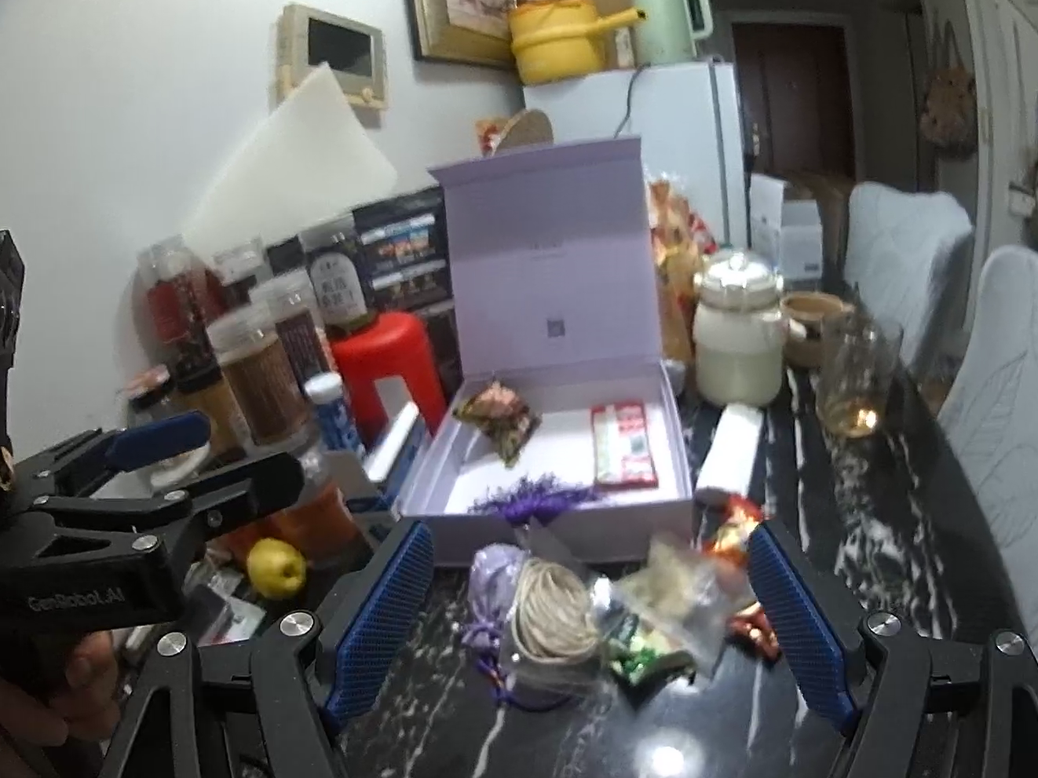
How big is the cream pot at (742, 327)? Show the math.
Actual size ~ 15.6 cm
Opposite edges: (747, 403), (751, 253)
Size in pixels = sqrt((751 - 747)**2 + (403 - 253)**2) = 150 px
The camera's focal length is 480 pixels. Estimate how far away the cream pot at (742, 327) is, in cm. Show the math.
Depth = focal length * actual size / size in pixels = 480 * 15.6 / 150 = 49.9 cm
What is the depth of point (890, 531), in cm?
32.9
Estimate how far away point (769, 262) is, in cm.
91.0
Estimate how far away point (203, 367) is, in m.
0.37
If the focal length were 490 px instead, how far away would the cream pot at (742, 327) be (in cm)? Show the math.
Depth = focal length * actual size / size in pixels = 490 * 15.6 / 150 = 51.0 cm
